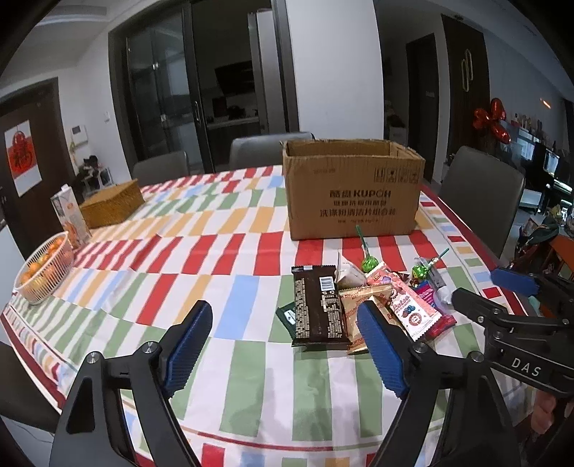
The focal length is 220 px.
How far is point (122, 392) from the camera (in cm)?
16.8
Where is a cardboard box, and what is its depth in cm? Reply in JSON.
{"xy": [339, 184], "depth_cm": 31.7}
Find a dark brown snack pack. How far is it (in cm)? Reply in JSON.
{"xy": [319, 323], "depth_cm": 22.1}
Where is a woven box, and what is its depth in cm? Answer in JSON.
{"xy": [112, 205], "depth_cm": 52.5}
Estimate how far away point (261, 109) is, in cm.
150.2
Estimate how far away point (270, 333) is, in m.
0.245
